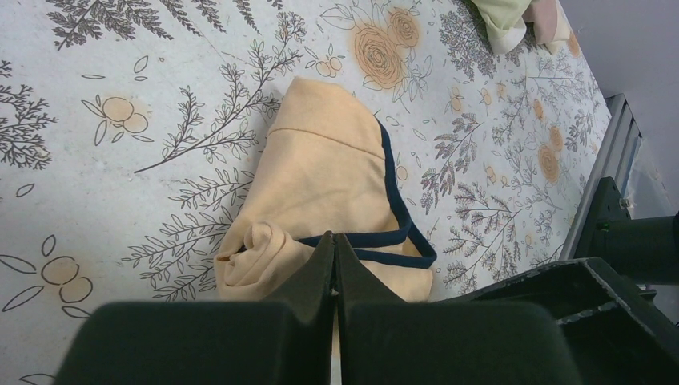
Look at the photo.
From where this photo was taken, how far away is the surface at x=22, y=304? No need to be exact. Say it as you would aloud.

Eleven centimetres

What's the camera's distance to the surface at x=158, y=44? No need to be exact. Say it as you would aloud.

Fourteen centimetres

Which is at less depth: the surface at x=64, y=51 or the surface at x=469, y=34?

The surface at x=64, y=51

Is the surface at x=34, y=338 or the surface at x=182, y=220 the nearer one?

The surface at x=34, y=338

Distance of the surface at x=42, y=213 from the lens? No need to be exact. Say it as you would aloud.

Eleven centimetres

